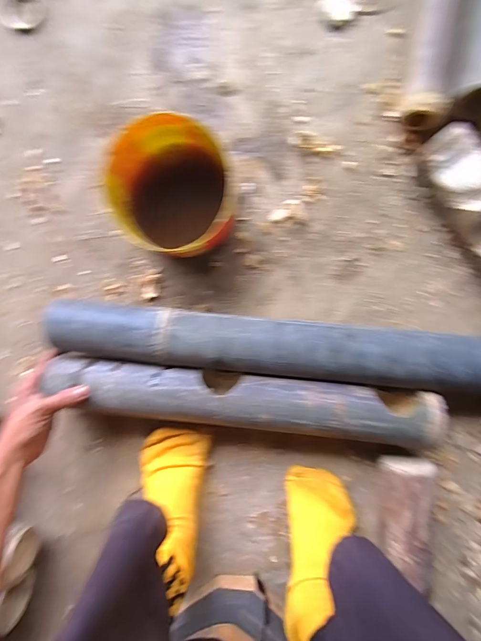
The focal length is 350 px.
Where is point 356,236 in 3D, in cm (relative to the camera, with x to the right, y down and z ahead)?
(16.0, -11.6, 47.7)

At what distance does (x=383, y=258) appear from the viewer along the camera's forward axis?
476mm

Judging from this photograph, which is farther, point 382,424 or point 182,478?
point 182,478

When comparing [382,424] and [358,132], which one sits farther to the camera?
[358,132]

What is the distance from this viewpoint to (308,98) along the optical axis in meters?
0.468

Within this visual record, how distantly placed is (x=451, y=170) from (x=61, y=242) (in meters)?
0.521

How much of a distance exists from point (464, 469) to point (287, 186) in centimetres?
45.4

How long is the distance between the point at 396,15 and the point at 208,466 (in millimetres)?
660

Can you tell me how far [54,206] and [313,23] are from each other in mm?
433

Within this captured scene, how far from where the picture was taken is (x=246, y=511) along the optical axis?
1.633ft

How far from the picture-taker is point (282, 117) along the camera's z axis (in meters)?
0.469

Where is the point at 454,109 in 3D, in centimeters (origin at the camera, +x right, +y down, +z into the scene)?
(26.6, -26.2, 42.9)

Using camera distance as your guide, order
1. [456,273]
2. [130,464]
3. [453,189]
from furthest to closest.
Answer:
1. [130,464]
2. [456,273]
3. [453,189]

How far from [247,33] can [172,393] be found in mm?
490

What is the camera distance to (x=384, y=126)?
1.534 feet

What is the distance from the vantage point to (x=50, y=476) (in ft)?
1.668

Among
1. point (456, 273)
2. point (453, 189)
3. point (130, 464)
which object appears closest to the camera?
point (453, 189)

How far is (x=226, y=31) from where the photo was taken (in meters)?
0.468

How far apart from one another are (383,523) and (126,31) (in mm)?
746

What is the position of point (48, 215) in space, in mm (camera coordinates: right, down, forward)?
(-276, -151, 497)

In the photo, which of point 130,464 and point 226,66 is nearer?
point 226,66

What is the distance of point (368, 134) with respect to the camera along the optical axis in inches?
18.51

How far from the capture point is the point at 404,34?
0.447m
